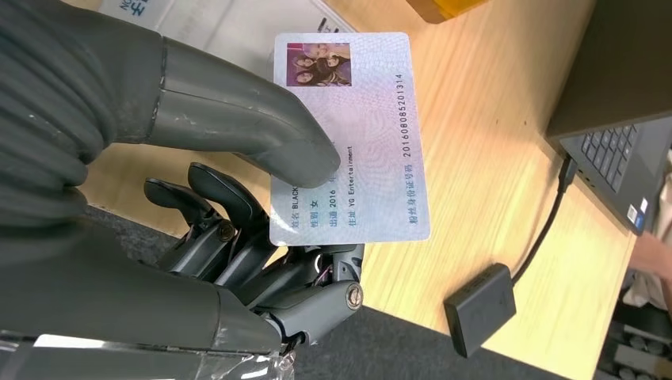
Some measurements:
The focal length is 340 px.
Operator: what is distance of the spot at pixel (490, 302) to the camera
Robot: Around 37.8 cm.
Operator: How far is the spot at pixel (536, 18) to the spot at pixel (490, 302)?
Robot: Around 34.2 cm.
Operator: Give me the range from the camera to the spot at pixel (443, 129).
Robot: Around 35.3 cm.
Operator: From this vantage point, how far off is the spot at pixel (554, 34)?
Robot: Around 42.5 cm.
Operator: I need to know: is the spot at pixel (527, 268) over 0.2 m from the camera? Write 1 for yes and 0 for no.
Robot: 1
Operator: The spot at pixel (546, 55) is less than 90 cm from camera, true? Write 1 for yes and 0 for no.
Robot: 1
